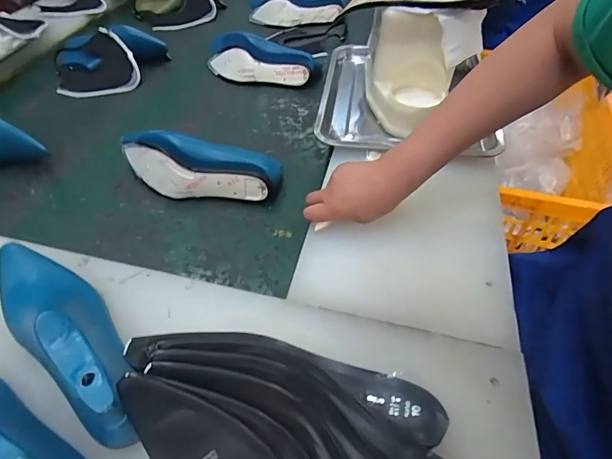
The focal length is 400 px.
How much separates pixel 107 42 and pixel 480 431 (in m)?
1.105

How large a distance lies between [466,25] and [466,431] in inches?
21.76

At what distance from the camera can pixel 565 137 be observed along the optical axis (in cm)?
110.8

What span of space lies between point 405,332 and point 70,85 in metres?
0.954

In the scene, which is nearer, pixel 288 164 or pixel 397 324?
pixel 397 324

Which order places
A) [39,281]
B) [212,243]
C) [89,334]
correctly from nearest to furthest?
[89,334]
[39,281]
[212,243]

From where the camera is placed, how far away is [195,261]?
55.8cm

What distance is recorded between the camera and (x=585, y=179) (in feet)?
3.403

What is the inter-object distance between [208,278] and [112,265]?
0.126 m

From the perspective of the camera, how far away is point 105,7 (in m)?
1.257

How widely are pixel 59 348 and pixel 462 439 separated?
0.361m

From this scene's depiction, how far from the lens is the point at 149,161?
631mm

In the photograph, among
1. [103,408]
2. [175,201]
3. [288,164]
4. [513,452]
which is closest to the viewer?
[103,408]

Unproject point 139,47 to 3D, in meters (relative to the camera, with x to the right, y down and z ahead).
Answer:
(-0.433, -0.472, 0.985)

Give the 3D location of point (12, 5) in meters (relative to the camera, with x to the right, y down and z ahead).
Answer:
(-1.214, -0.927, 1.515)

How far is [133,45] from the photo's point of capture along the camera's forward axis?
976 millimetres

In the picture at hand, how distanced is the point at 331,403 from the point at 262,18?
117.8 cm

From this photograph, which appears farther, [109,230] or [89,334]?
[109,230]

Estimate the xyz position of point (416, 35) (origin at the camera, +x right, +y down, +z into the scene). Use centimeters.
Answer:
(16.9, -30.3, 63.9)

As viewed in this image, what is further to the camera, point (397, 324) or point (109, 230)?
point (109, 230)

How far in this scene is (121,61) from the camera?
36.56 inches

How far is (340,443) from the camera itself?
0.319 metres

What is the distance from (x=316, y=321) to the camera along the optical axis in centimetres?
45.2
